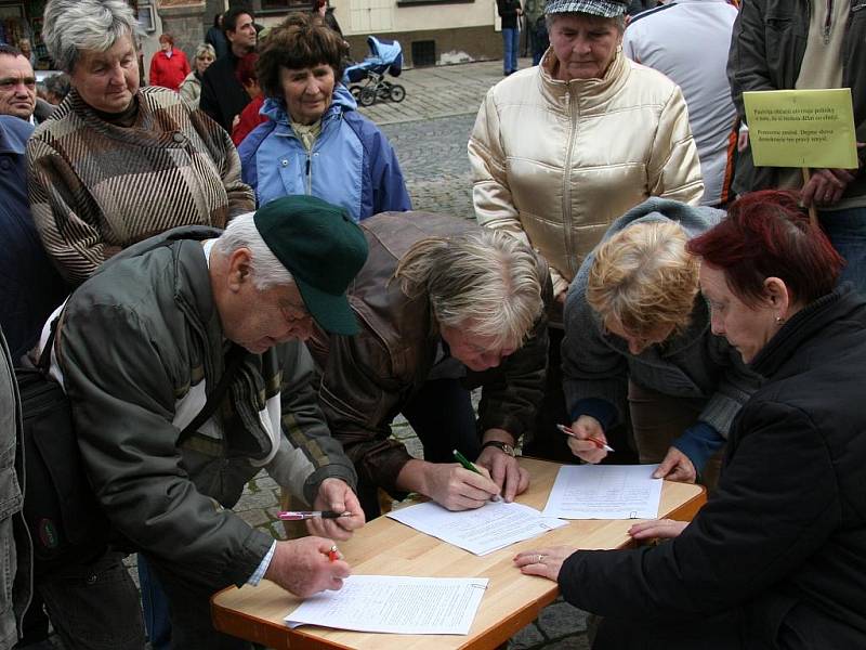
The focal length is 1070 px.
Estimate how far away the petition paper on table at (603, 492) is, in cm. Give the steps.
Edges: (550, 492), (661, 492)
Physical size ~ 29.9 cm
Size in pixels = 661 - 550 = 111 px
Depth = focal length * physical size / size in pixels = 1070 * 29.9 / 111 = 288.2 cm
